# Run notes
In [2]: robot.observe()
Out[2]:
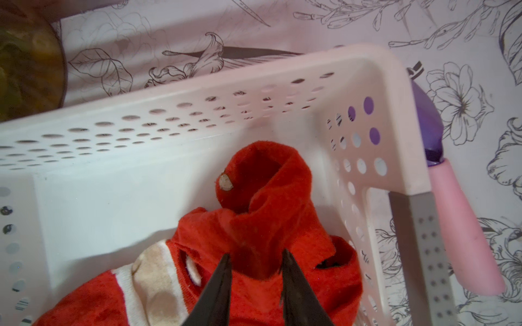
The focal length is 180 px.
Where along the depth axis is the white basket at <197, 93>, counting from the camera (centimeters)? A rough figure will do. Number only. 9
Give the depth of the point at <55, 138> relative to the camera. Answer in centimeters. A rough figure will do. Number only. 10
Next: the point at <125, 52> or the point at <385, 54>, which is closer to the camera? point at <385, 54>
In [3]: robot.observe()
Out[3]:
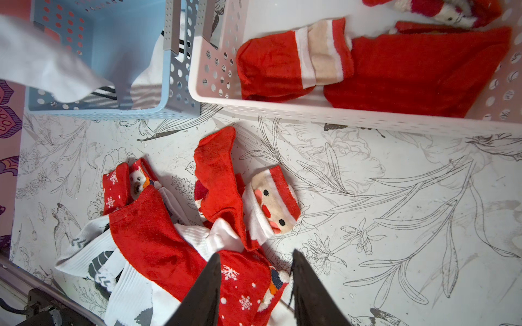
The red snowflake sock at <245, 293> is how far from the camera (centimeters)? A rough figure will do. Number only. 23
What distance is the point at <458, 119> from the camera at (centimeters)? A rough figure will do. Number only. 13
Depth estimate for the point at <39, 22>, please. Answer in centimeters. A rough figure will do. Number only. 30
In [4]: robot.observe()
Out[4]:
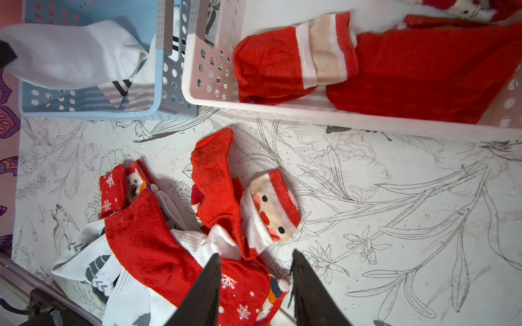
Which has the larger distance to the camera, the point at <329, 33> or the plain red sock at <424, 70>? point at <329, 33>
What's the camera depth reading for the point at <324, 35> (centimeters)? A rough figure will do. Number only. 20
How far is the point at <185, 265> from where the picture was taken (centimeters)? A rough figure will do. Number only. 24
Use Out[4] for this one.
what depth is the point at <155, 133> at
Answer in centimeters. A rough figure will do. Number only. 31
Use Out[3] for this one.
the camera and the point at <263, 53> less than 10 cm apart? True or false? false
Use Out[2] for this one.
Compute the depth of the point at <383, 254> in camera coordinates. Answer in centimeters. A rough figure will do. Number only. 16
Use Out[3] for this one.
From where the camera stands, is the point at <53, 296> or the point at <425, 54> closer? point at <425, 54>
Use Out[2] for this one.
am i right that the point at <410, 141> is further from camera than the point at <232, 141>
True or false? false
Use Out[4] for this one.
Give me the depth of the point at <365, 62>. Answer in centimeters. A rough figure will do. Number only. 19
